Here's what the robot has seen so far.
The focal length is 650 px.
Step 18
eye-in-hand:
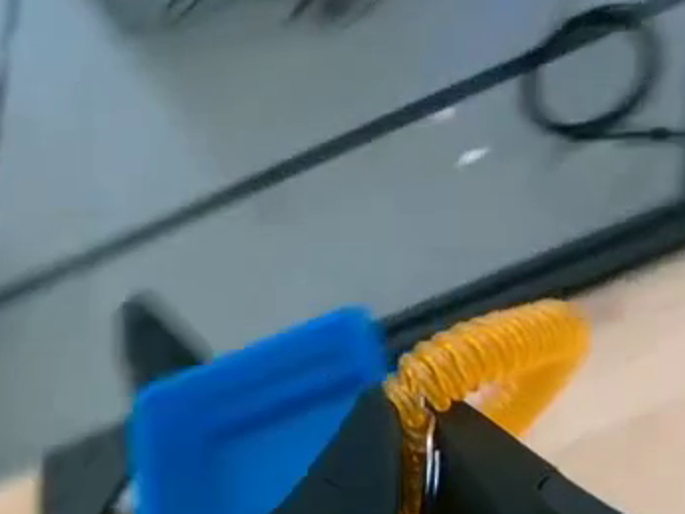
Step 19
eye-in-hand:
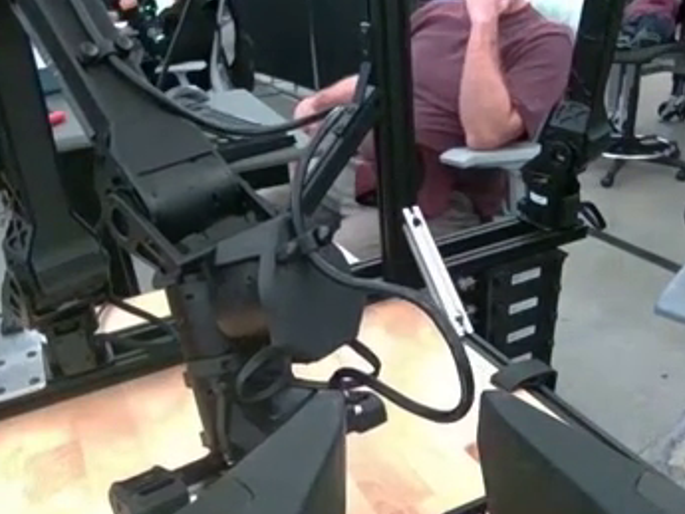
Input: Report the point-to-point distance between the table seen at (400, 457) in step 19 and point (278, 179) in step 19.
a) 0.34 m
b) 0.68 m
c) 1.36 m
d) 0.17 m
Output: b)
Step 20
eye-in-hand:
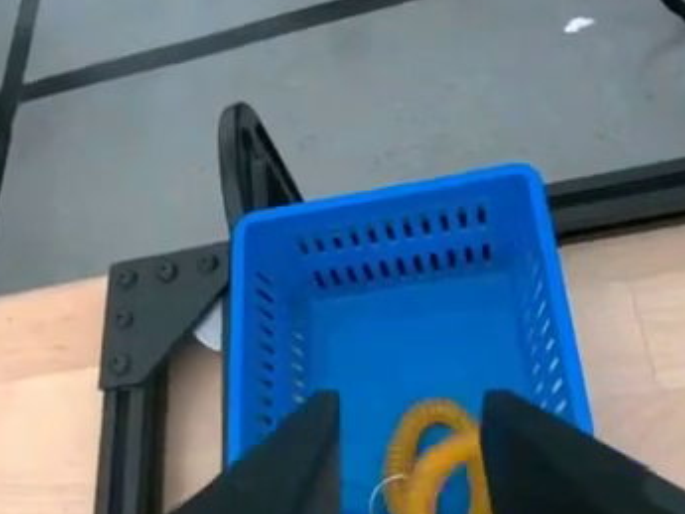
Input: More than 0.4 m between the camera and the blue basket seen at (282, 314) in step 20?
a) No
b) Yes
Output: a)
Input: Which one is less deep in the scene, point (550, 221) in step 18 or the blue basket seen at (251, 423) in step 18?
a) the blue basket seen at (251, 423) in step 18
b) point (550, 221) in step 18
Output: a)
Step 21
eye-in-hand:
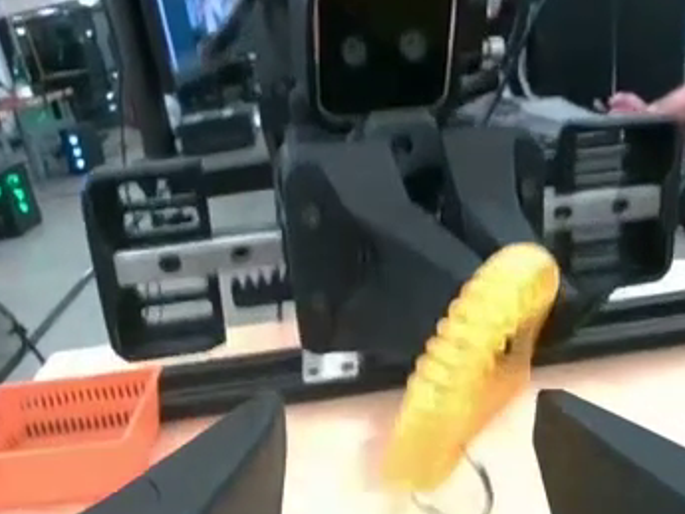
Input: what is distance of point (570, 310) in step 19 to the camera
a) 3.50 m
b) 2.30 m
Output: b)
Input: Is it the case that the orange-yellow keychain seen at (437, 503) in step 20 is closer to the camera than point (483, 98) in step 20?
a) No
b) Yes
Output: b)
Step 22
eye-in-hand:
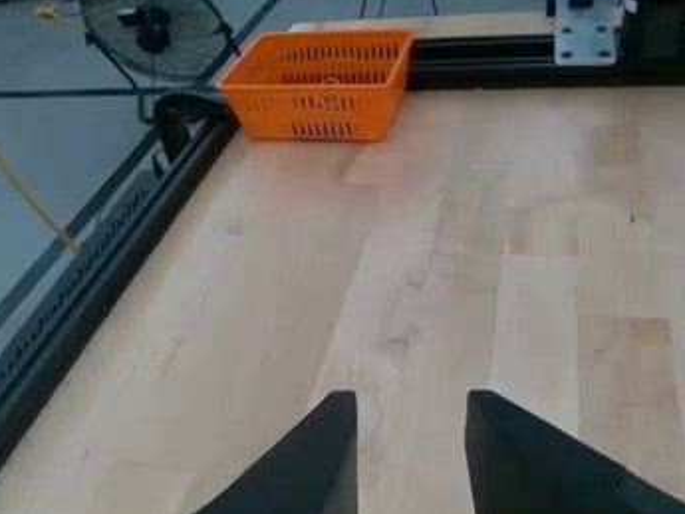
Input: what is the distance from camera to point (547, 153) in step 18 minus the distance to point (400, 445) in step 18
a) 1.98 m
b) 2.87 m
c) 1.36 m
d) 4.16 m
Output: c)
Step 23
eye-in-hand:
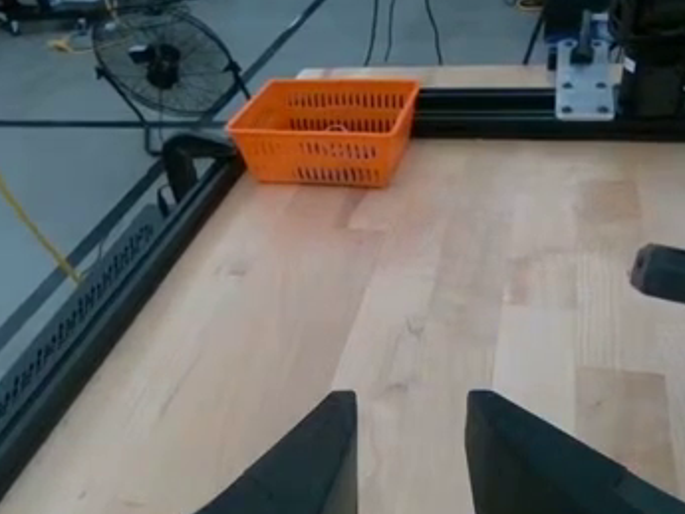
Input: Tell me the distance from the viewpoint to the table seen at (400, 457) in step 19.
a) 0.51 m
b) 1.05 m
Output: a)
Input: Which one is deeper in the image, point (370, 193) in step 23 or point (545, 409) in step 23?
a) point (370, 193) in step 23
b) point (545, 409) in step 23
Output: a)
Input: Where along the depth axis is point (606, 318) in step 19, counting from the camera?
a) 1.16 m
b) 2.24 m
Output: b)
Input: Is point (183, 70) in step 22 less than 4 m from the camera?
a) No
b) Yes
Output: b)
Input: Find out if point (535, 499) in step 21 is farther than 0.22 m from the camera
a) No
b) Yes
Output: b)
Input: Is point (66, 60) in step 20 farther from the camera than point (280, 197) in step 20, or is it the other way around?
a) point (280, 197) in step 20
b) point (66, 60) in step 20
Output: b)
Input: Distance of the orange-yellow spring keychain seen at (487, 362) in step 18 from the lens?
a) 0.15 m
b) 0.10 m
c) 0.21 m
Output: b)
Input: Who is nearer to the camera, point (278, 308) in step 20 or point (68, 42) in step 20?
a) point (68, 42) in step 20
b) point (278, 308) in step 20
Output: b)
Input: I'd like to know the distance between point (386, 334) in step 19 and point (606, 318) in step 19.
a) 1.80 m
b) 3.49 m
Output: a)
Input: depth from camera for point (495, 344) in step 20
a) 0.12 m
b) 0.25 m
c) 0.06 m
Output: b)
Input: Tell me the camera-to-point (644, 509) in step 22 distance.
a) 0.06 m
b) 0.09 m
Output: a)
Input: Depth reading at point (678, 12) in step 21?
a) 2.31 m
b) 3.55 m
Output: b)
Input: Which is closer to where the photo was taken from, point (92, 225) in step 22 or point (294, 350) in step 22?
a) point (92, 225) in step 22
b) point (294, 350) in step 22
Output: b)
